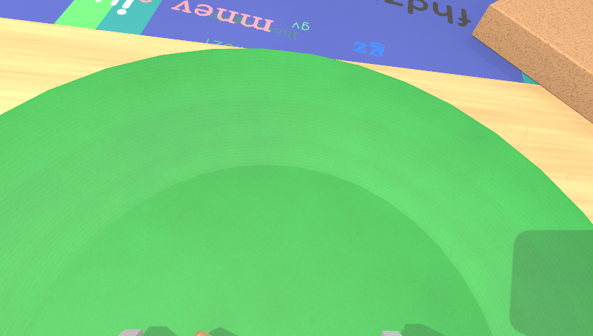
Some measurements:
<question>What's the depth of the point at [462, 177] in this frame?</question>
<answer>0.170 meters</answer>
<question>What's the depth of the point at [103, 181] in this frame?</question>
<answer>0.148 meters</answer>
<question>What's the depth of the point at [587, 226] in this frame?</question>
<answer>0.158 meters</answer>
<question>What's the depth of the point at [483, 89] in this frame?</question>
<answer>0.222 meters</answer>
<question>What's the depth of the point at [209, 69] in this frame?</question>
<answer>0.177 meters</answer>
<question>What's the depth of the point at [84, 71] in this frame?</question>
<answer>0.186 meters</answer>
